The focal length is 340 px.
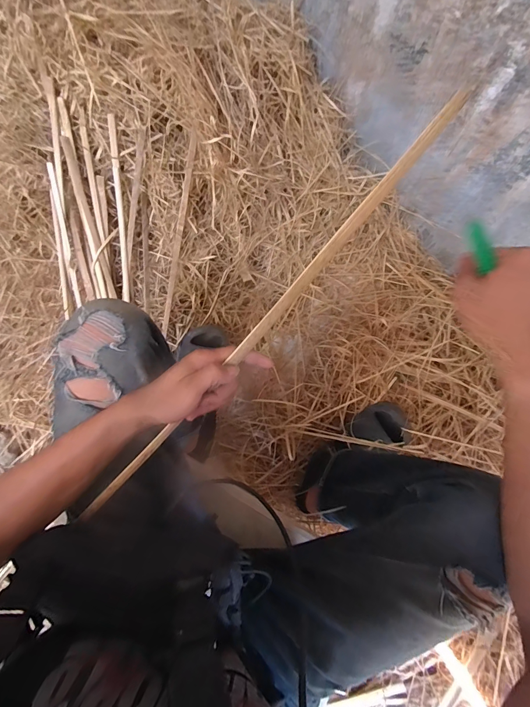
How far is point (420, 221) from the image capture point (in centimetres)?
85.3

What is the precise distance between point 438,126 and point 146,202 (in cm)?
54.8

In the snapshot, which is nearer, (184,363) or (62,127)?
(184,363)

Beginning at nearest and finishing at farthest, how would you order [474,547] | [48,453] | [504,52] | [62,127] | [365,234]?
1. [474,547]
2. [48,453]
3. [504,52]
4. [62,127]
5. [365,234]

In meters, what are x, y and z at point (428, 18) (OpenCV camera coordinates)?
(0.272, -0.554, 0.558)

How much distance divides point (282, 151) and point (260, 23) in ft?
0.711

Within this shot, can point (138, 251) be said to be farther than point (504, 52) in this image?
Yes

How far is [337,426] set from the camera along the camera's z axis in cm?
82.0

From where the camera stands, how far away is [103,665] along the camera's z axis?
297mm

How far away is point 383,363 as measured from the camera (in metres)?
0.796

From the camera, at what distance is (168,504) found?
0.453 m

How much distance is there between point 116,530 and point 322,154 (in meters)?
0.814

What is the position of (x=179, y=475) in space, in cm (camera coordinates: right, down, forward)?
(-12.0, 17.1, 47.2)

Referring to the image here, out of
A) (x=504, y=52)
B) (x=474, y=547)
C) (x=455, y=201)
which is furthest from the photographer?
(x=455, y=201)

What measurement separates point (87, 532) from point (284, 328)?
64.1 centimetres

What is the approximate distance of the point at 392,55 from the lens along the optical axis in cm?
63.9

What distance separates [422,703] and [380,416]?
0.636 metres

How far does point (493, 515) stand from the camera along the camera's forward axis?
324 millimetres

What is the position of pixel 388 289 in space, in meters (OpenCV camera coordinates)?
(0.335, -0.174, 0.910)

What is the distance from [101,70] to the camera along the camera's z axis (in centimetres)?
58.4

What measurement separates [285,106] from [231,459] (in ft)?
2.650

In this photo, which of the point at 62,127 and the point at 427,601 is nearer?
the point at 427,601

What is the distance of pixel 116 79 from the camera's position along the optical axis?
592 millimetres
